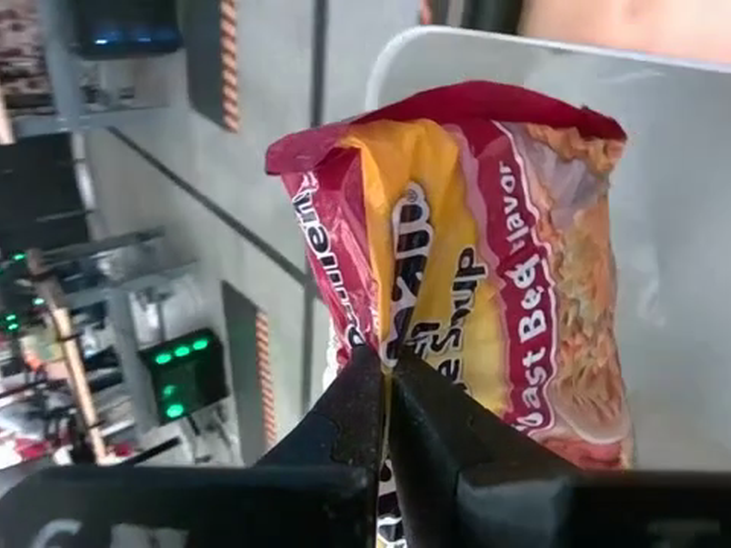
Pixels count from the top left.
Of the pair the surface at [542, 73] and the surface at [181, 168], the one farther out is the surface at [181, 168].
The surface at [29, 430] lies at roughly 10.0ft from the camera.
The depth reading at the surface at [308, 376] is 7.3ft.
